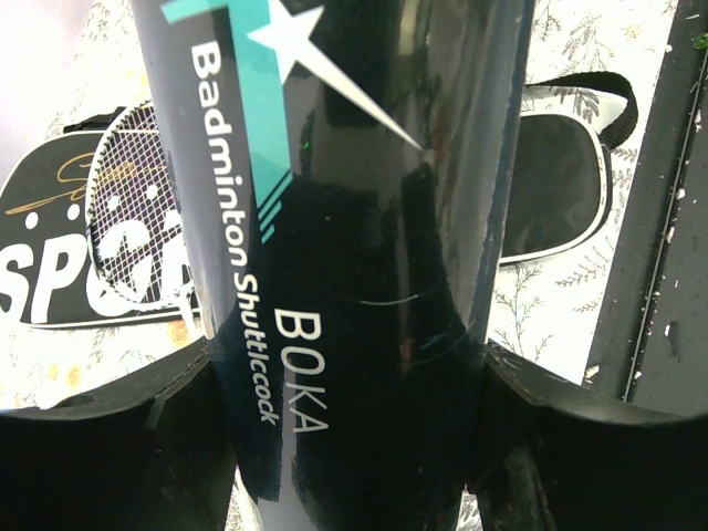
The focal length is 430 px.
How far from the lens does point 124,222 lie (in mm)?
458

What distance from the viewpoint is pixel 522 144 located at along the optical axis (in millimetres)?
290

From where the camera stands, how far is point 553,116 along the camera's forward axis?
0.284 meters

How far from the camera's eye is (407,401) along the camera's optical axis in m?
0.076

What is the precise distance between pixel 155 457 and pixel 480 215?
6.8cm

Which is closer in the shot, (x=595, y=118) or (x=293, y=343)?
(x=293, y=343)

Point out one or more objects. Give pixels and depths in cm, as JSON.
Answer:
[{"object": "tube", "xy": [343, 198], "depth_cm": 5.9}]

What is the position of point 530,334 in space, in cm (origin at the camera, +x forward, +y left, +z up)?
(28.1, -11.4, -4.3)

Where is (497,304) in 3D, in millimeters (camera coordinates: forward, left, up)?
(295, -97, -24)

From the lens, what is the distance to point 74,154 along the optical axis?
513 millimetres

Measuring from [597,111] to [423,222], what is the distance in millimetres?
293

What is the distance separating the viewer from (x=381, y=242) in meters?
0.063

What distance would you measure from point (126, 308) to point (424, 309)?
1.415 feet

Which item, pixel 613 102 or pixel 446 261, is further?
pixel 613 102

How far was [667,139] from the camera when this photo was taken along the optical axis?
27.3 centimetres

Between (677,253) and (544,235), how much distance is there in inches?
3.02

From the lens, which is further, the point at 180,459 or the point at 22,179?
the point at 22,179

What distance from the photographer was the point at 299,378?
7.3 cm
